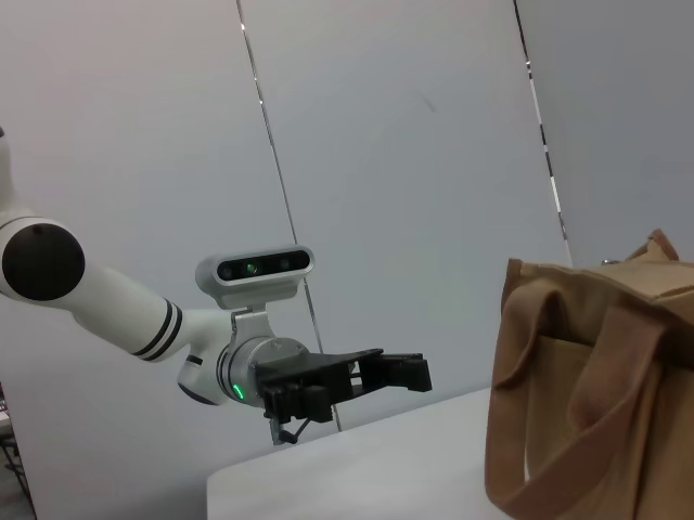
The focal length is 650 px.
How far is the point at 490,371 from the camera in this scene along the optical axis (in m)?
0.989

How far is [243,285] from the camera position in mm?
587

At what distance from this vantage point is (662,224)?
32.57 inches

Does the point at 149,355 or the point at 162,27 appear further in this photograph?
the point at 162,27

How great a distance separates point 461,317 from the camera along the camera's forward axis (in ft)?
3.210

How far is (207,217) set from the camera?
887 mm

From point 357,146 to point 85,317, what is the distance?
1.596 feet

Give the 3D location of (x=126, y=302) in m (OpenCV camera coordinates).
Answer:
(-0.202, 0.037, 0.586)

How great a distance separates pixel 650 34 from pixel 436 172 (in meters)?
0.328

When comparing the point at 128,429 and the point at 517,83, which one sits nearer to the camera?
the point at 128,429

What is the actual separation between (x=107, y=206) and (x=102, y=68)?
7.00 inches

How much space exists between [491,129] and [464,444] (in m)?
0.467

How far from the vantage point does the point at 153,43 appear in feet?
2.857

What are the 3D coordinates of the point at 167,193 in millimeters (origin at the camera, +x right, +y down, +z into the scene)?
(-248, -91, 875)

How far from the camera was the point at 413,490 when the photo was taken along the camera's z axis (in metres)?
0.720

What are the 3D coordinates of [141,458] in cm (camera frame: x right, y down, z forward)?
(-27.8, 25.8, 86.4)

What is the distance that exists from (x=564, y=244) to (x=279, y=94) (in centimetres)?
48.8

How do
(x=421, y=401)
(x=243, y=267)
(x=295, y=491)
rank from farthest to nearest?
(x=421, y=401)
(x=295, y=491)
(x=243, y=267)

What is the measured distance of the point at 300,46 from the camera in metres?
0.920

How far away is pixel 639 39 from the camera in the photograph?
2.576 feet

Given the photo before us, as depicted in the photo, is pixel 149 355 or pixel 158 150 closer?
pixel 149 355

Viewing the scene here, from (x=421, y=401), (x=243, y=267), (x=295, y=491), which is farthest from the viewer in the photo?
(x=421, y=401)

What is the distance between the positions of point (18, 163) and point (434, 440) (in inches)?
24.84
